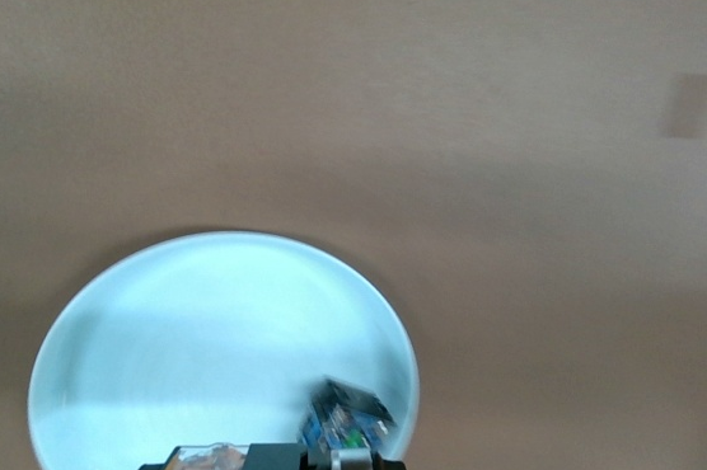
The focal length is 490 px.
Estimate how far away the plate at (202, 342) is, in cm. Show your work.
True size ≈ 17.2 cm
Opposite edges: (28, 398), (401, 325)
Apparent size = sqrt((401 - 28)^2 + (398 - 325)^2) = 380 px
Depth = focal length * true size / apparent size = 490 * 17.2 / 380 = 22.2 cm
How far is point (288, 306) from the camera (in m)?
0.239
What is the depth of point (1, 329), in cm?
21.9
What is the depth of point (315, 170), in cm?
21.7
